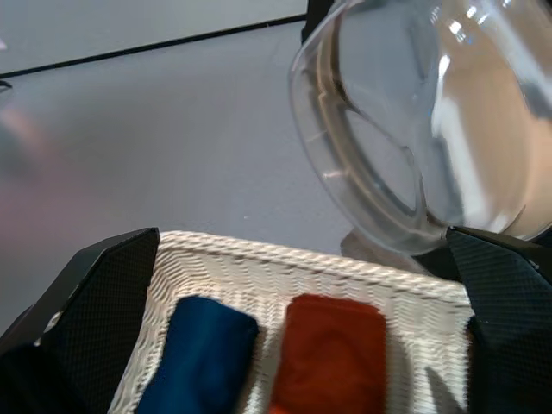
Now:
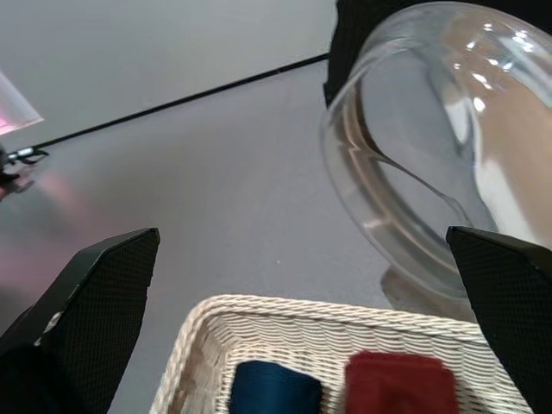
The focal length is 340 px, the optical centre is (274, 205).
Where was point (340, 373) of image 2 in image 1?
[282, 314]
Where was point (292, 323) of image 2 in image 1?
[242, 263]
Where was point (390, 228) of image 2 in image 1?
[347, 179]
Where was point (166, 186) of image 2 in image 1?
[138, 132]
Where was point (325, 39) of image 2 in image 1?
out of view
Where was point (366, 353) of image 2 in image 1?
[309, 296]
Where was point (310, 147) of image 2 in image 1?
[289, 106]
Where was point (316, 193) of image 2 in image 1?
[290, 153]
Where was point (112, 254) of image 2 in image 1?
on the gripper
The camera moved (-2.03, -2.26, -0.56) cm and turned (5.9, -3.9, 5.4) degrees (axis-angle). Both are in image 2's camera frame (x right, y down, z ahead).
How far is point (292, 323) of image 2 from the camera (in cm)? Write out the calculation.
In image 1: (242, 263)
Lens distortion: small
With the camera's turn undone = (242, 263) rotated by (-5.9, 3.9, -5.4) degrees = (272, 301)
Parallax in y = 301 − 323 = -22 px
Pixels from centre = 301 − 205 = 96 px
Depth = (focal length × move down − pixels from centre × move ahead) ÷ parallax = (340 × (-2.26) − 96 × (-0.56)) ÷ (-22) = (-768.4 − (-53.76)) ÷ (-22) = -714.64 ÷ (-22) = 32.5 cm
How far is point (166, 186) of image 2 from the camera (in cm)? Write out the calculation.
In image 1: (138, 132)
Lens distortion: small
With the camera's turn undone = (138, 132) rotated by (-5.9, 3.9, -5.4) degrees = (162, 181)
Parallax in y = 181 − 186 = -5 px, too small to triangulate
Estimated depth ≈ 138.0 cm
